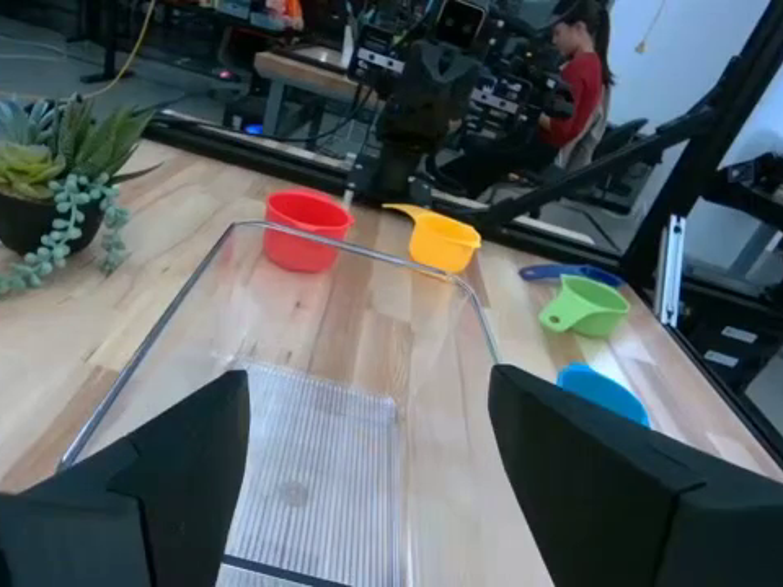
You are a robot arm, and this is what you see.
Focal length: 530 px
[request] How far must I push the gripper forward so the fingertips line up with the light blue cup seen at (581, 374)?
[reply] Still 10.7in.
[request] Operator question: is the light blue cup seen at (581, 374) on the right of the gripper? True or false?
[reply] true
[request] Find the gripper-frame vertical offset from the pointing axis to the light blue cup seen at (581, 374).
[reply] Go 5.5in down.
